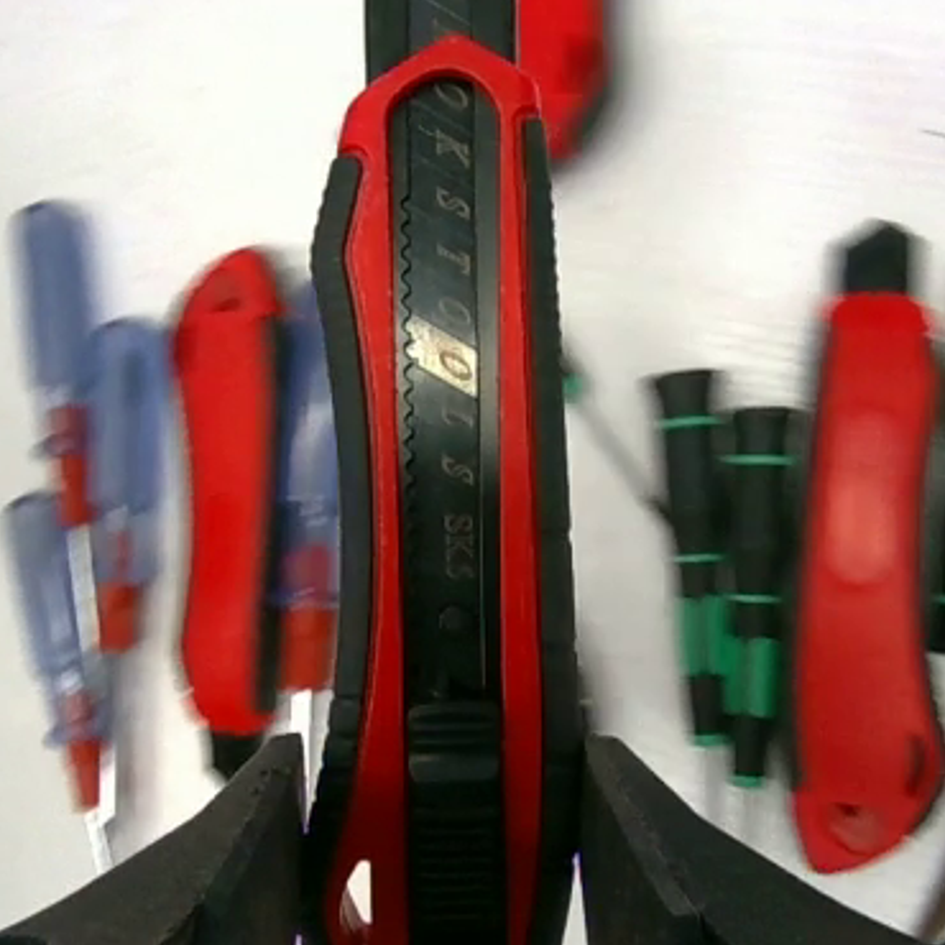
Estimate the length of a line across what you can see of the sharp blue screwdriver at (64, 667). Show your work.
Physical size ≈ 10.2 cm
Endpoints: (25, 495), (96, 806)
Apparent size = √((96 − 25)² + (806 − 495)²) = 319 px
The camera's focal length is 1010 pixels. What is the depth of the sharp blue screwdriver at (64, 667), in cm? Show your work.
Distance from the camera = focal length × physical size / apparent size = 1010 × 10.2 / 319 = 32.3 cm
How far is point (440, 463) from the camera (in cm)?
13.2
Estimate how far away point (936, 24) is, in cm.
24.5
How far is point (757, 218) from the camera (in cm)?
26.0
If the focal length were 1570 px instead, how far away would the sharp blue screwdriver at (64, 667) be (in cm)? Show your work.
Distance from the camera = focal length × physical size / apparent size = 1570 × 10.2 / 319 = 50.2 cm
